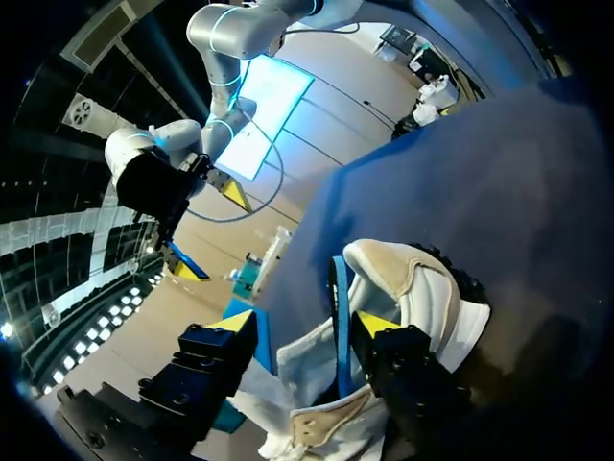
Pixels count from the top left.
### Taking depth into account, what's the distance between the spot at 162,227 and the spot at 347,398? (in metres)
0.256 metres

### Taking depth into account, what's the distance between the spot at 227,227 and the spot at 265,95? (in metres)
1.481 metres

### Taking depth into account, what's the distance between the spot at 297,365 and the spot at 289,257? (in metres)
0.686 metres

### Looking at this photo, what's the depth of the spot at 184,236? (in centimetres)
222.8 centimetres

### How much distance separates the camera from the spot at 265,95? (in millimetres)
1316 millimetres

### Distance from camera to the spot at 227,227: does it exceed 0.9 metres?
Yes

